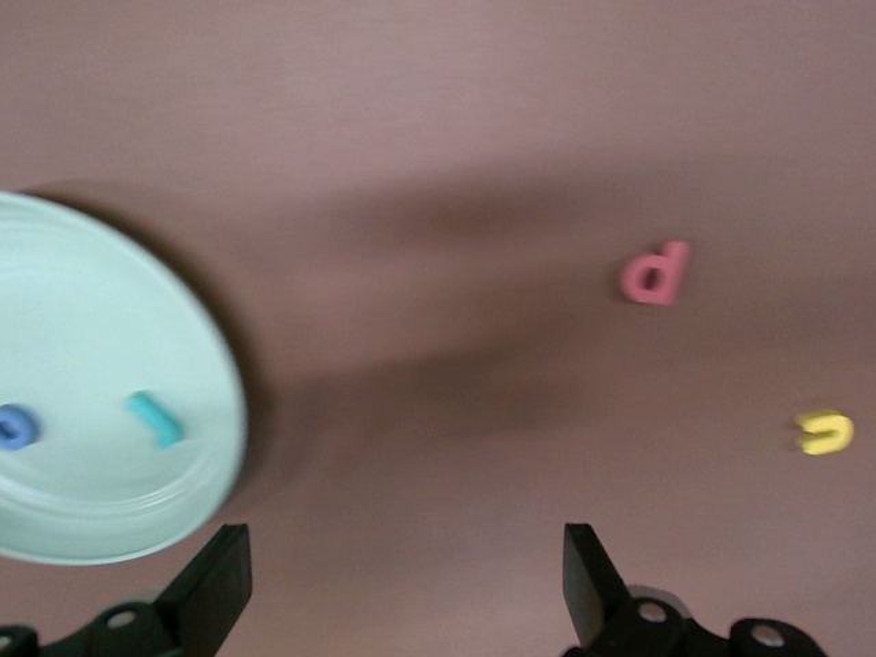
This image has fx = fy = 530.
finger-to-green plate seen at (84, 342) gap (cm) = 20
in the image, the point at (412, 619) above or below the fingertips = below
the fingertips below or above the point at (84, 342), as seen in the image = below
